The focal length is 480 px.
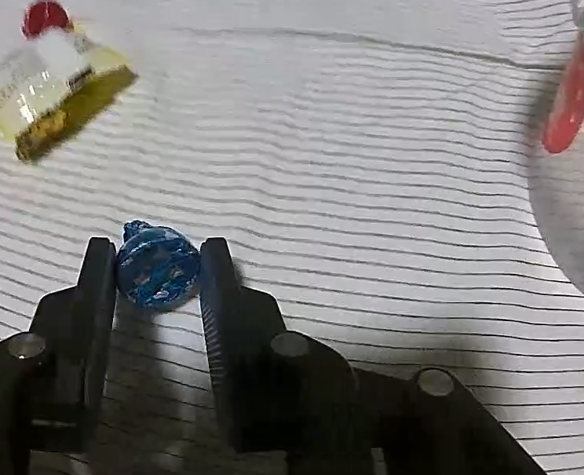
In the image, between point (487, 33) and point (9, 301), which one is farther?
point (487, 33)

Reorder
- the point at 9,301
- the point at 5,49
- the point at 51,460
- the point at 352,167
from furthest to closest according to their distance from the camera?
the point at 5,49
the point at 352,167
the point at 9,301
the point at 51,460

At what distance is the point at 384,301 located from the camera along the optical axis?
140mm

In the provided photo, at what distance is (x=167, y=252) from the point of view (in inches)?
4.95

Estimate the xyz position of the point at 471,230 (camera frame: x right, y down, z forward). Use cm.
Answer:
(5.9, 0.0, 15.1)

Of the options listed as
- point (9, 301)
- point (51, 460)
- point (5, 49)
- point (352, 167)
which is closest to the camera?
point (51, 460)

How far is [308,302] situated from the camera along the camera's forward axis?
0.139 m

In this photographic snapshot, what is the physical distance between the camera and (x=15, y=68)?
158mm

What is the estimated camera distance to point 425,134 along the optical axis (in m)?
0.168

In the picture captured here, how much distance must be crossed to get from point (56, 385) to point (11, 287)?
8.2 cm

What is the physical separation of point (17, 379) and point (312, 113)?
5.33 inches

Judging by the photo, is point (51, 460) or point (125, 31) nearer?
point (51, 460)

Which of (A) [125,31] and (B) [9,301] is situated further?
(A) [125,31]

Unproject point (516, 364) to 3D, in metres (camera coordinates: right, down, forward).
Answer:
(0.069, 0.040, 0.132)

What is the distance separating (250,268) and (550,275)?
9.9cm

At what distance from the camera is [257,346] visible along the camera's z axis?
87 millimetres

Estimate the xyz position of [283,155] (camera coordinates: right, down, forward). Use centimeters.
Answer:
(-0.3, -2.7, 16.3)

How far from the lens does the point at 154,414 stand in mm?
121

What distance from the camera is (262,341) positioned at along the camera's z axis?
0.291 feet

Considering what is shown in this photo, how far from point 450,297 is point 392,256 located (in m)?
0.023

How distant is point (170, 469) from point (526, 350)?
0.105 meters

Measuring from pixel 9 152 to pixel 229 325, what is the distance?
125 millimetres

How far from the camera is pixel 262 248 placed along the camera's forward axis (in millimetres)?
147
